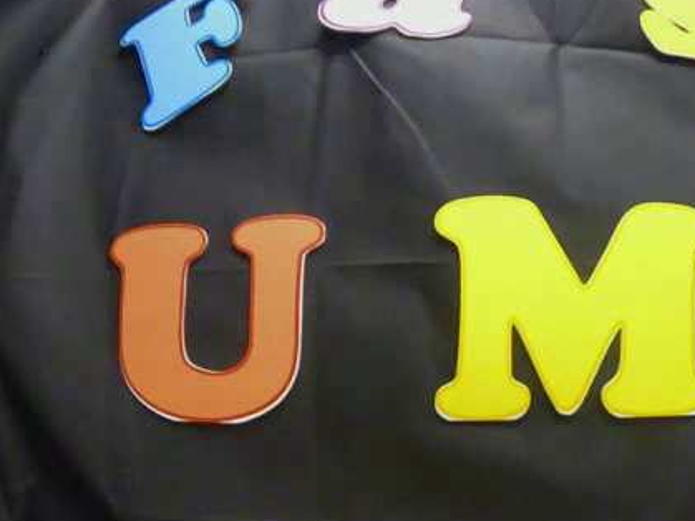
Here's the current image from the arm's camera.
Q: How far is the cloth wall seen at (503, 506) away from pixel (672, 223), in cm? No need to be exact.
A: 45
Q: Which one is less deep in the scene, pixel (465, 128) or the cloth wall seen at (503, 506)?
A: cloth wall seen at (503, 506)
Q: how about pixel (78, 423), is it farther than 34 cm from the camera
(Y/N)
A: Y
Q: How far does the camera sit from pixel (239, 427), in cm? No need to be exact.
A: 63
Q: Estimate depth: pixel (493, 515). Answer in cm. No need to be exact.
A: 54
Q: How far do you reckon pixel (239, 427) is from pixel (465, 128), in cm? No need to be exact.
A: 50
